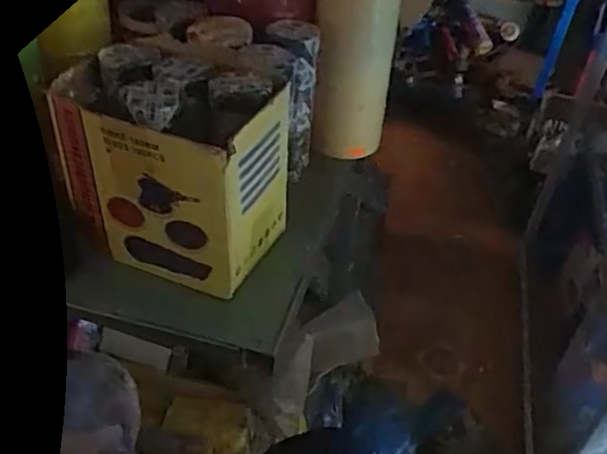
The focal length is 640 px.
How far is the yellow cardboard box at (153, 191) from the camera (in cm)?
62.1
